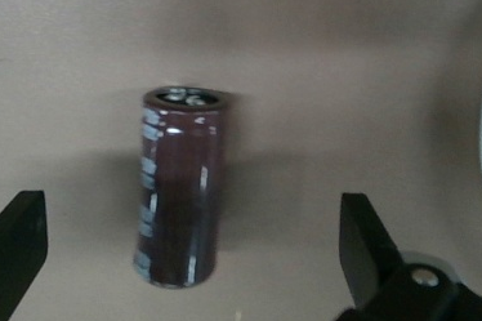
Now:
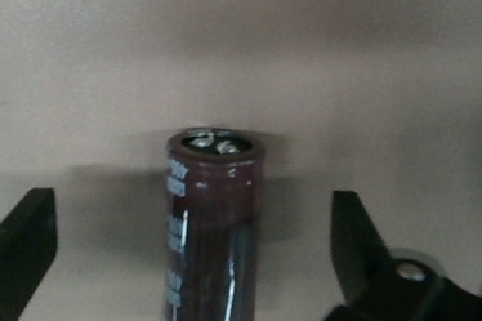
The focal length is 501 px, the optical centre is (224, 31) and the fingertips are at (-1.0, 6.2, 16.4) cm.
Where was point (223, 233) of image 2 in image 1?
[189, 175]
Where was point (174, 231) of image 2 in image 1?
[146, 171]
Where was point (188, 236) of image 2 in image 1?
[158, 177]
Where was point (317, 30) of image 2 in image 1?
[288, 26]
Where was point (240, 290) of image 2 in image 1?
[203, 226]
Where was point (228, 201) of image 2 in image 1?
[195, 146]
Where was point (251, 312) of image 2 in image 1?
[213, 249]
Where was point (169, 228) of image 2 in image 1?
[142, 168]
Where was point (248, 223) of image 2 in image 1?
[211, 167]
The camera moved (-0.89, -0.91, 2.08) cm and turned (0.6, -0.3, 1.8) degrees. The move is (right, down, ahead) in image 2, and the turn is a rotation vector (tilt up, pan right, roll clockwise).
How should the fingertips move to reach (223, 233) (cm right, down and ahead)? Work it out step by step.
Match in image 1: (189, 175)
Lens distortion: small
With the camera's turn undone = (189, 175) rotated by (-0.6, 0.3, -1.8) degrees = (196, 182)
Parallax in y = 182 - 233 = -51 px
Pixels from centre = 182 - 31 = 151 px
Depth = (focal length · move down - pixels from centre · move ahead) / parallax = (501 · (-0.91) - 151 · 2.08) / (-51) = (-455.91 - 314.08) / (-51) = -769.99 / (-51) = 15.1 cm
Right of the camera = (x - centre x) · depth / focal length = (223 - 224) · 15.1 / 501 = 0.0 cm
Down from the camera = (y - centre y) · depth / focal length = (233 - 31) · 15.1 / 501 = 6.1 cm
Offset = (right, down, depth) - fingertips = (0.0, 6.1, 15.1) - (-1.0, 6.2, 16.4) = (1.0, -0.1, -1.3) cm
If I closed now, would that point be between the fingertips? yes
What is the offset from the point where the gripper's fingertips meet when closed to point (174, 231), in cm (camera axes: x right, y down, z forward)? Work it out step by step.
Match in image 1: (146, 171)
Lens distortion: small
With the camera's turn undone = (146, 171) rotated by (-0.6, 0.3, -1.8) degrees = (153, 179)
Parallax in y = 179 - 231 = -52 px
Pixels from centre = 179 - 31 = 148 px
Depth = (focal length · move down - pixels from centre · move ahead) / parallax = (501 · (-0.91) - 148 · 2.08) / (-52) = (-455.91 - 307.84) / (-52) = -763.75 / (-52) = 14.7 cm
Right of the camera = (x - centre x) · depth / focal length = (174 - 224) · 14.7 / 501 = -1.5 cm
Down from the camera = (y - centre y) · depth / focal length = (231 - 31) · 14.7 / 501 = 5.9 cm
Offset = (right, down, depth) - fingertips = (-1.5, 5.9, 14.7) - (-1.0, 6.2, 16.4) = (-0.5, -0.3, -1.7) cm
If I closed now, would that point be between the fingertips? yes
